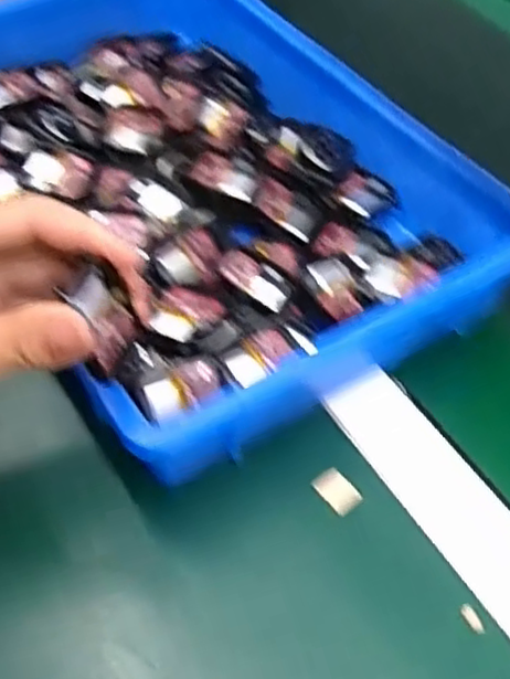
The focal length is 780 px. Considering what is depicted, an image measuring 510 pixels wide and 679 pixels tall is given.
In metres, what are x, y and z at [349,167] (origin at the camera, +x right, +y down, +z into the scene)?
(0.058, -0.105, 0.489)

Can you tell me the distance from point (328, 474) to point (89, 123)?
27.3cm

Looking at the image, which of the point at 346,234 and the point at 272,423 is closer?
the point at 272,423

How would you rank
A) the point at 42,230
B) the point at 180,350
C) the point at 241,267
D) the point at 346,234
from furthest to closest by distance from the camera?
the point at 346,234
the point at 241,267
the point at 180,350
the point at 42,230

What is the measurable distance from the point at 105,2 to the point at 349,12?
33.49 inches

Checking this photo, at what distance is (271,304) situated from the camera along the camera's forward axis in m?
0.411

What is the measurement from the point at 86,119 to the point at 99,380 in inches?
9.67

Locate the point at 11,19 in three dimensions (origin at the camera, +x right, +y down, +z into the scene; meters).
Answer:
(-0.164, -0.215, 0.538)

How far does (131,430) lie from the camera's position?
1.068ft

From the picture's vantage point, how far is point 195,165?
0.479 m

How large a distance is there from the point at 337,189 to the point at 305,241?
0.125ft

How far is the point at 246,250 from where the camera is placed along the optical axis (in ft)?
1.439

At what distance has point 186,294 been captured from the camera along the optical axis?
40.0 centimetres

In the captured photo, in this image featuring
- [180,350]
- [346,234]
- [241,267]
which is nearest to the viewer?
[180,350]

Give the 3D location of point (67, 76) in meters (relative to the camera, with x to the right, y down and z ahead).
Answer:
(-0.129, -0.180, 0.549)

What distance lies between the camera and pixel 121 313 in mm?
321

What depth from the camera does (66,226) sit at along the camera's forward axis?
30.3 centimetres

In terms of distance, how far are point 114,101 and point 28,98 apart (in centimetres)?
6.4

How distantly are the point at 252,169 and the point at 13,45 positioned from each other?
0.659 ft

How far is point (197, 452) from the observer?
366 mm

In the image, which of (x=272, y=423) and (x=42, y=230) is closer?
(x=42, y=230)

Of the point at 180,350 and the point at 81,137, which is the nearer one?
the point at 180,350

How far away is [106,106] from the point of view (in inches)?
20.12
